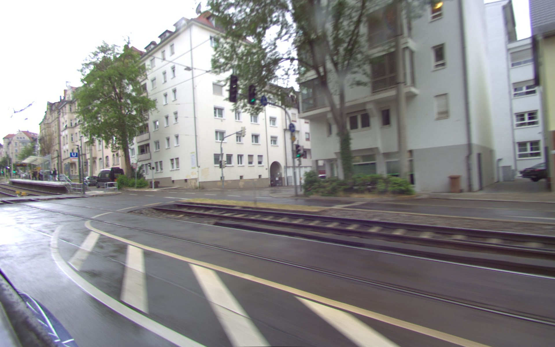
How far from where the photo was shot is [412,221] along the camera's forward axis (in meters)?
8.19

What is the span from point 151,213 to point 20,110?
51.0ft

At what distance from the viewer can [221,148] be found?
31.8 meters

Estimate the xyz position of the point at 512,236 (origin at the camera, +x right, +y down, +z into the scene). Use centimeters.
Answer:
(513, 134, 618)

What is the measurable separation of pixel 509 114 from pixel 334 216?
29572mm

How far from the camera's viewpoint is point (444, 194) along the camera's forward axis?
562 inches

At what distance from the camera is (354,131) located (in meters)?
18.9

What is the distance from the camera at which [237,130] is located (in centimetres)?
3624

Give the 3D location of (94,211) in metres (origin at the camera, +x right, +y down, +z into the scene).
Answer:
(-7.54, 1.61, 12.20)

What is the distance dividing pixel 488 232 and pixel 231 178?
99.2ft

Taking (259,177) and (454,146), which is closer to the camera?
(454,146)

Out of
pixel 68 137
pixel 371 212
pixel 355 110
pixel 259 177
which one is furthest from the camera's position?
pixel 68 137

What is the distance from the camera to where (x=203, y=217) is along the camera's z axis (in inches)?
417

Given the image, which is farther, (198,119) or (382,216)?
(198,119)

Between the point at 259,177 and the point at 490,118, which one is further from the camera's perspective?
the point at 259,177

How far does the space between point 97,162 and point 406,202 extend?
5828cm

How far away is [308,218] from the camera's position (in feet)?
30.9

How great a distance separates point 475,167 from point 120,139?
129 ft

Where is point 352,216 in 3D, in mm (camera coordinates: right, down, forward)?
(2585, 1392, 9358)

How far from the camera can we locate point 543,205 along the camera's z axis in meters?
10.4

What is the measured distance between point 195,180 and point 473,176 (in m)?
26.1

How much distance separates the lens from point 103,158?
173ft

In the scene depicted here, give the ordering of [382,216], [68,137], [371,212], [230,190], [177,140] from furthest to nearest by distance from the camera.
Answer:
[68,137] → [177,140] → [230,190] → [371,212] → [382,216]
